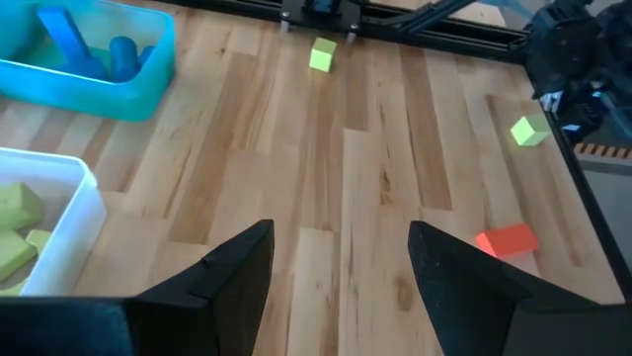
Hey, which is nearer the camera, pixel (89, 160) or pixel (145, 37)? pixel (89, 160)
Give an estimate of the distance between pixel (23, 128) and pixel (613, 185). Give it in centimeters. 72.9
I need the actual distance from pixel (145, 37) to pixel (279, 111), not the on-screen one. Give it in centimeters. 19.6
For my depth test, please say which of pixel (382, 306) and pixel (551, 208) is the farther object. pixel (551, 208)
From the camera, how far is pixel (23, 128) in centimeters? 34.7
